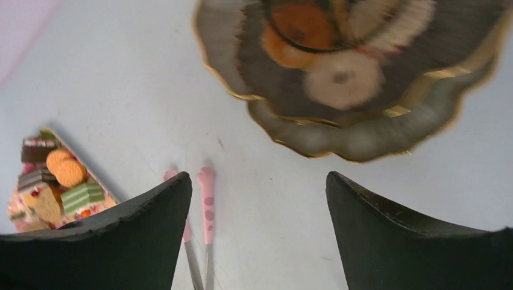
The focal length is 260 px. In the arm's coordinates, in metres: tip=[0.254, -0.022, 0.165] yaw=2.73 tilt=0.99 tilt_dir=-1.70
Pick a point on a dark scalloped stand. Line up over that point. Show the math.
Dark scalloped stand: pixel (363, 142)
Going straight down, the gripper lands at: (316, 166)
Offset right in the picture ≈ 0.052 m
Offset up in the picture ≈ 0.025 m
Picture right, in the arm's axes = (cos(yaw), sin(yaw)) = (cos(2.73), sin(2.73)) = (-0.916, 0.400)
Picture up, in the arm's axes = (-sin(yaw), cos(yaw)) = (-0.400, -0.916)
Move = offset right · picture right + offset up · picture up = 0.052 · (-0.916, 0.400) + 0.025 · (-0.400, -0.916) = (-0.058, -0.002) m
Goal = tip + move = (0.254, -0.022) + (-0.058, -0.002) = (0.196, -0.024) m
Distance to move = √((-0.058)² + (-0.002)²) = 0.058 m
Lined up before moving (within 0.02 m)? 0.058 ≥ 0.02, so no
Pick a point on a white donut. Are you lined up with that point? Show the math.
White donut: pixel (344, 79)
Going straight down, the gripper lands at: (316, 166)
Offset right in the picture ≈ 0.038 m
Offset up in the picture ≈ 0.086 m
Picture right, in the arm's axes = (cos(yaw), sin(yaw)) = (cos(2.73), sin(2.73)) = (-0.916, 0.400)
Picture up, in the arm's axes = (-sin(yaw), cos(yaw)) = (-0.400, -0.916)
Move = offset right · picture right + offset up · picture up = 0.038 · (-0.916, 0.400) + 0.086 · (-0.400, -0.916) = (-0.069, -0.064) m
Goal = tip + move = (0.254, -0.022) + (-0.069, -0.064) = (0.185, -0.086) m
Distance to move = √((-0.069)² + (-0.064)²) = 0.094 m
Lined up (within 0.02 m)? 0.094 ≥ 0.02, so no
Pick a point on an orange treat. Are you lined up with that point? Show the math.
Orange treat: pixel (303, 27)
Going straight down, the gripper lands at: (316, 166)
Offset right in the picture ≈ -0.001 m
Offset up in the picture ≈ 0.144 m
Picture right, in the arm's axes = (cos(yaw), sin(yaw)) = (cos(2.73), sin(2.73)) = (-0.916, 0.400)
Picture up, in the arm's axes = (-sin(yaw), cos(yaw)) = (-0.400, -0.916)
Move = offset right · picture right + offset up · picture up = -0.001 · (-0.916, 0.400) + 0.144 · (-0.400, -0.916) = (-0.057, -0.132) m
Goal = tip + move = (0.254, -0.022) + (-0.057, -0.132) = (0.197, -0.154) m
Distance to move = √((-0.057)² + (-0.132)²) = 0.144 m
Lined up (within 0.02 m)? 0.144 ≥ 0.02, so no
